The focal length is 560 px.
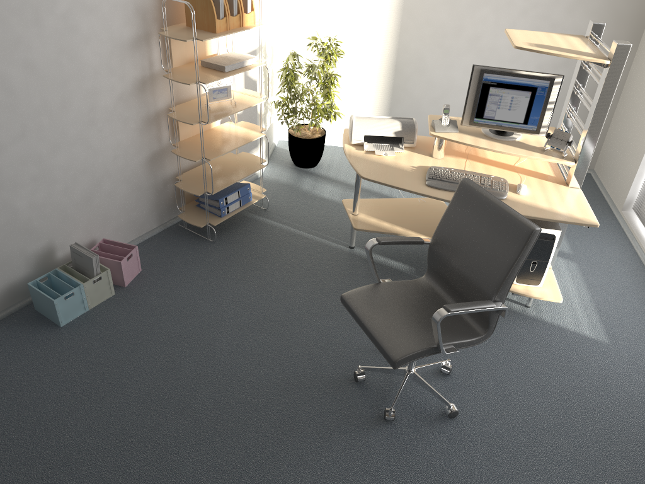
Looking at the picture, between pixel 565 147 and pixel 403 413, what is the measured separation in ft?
5.91

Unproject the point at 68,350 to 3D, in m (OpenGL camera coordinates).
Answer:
(-1.37, -0.58, -3.01)

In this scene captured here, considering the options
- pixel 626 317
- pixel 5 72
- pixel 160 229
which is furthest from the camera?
pixel 160 229

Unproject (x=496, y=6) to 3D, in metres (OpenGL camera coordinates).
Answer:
(1.42, 1.91, -4.54)

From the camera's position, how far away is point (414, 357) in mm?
2383

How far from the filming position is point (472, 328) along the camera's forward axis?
259 centimetres

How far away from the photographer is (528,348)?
10.5 feet

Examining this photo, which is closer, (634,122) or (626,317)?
(626,317)

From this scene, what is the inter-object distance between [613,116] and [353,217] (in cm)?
277

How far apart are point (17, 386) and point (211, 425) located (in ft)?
3.33

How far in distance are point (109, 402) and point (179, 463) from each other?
1.71 feet

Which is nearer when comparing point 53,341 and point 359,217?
point 53,341

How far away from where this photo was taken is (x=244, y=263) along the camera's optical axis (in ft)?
12.3

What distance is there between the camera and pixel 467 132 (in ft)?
11.6

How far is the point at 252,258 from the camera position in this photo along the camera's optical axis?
3795 mm

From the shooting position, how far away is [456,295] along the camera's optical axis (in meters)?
2.70

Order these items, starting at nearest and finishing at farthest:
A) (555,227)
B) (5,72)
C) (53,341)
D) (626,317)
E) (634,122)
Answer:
(5,72)
(53,341)
(555,227)
(626,317)
(634,122)

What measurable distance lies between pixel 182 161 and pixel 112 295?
3.62ft

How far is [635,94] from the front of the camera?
452 centimetres

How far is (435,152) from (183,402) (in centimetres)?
210

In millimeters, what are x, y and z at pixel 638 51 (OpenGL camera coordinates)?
(2578, 1550, -4558)

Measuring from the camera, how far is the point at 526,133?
3.43 metres

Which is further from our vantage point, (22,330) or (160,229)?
(160,229)
